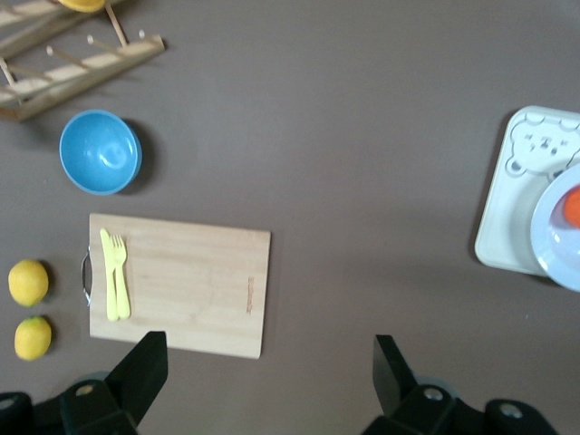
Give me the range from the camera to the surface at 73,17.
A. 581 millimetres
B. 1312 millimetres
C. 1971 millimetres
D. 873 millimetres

A.

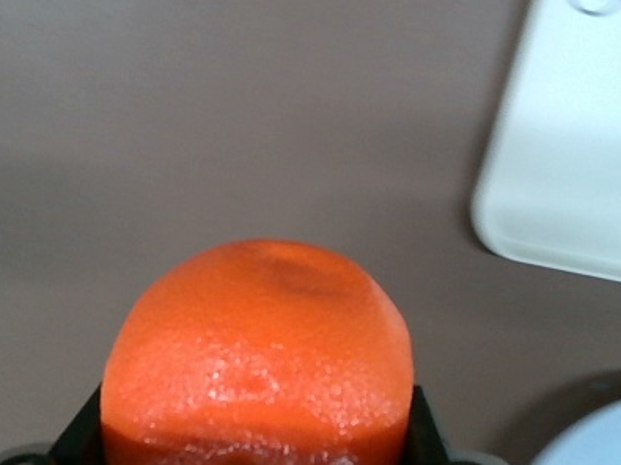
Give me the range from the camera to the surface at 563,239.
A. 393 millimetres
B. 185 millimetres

A.

